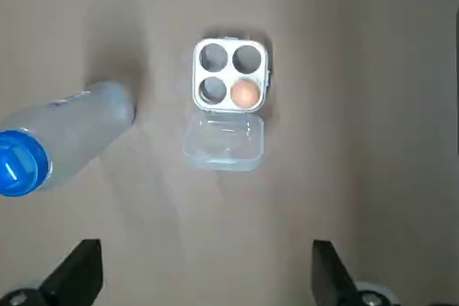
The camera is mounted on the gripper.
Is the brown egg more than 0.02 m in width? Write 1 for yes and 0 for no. 1
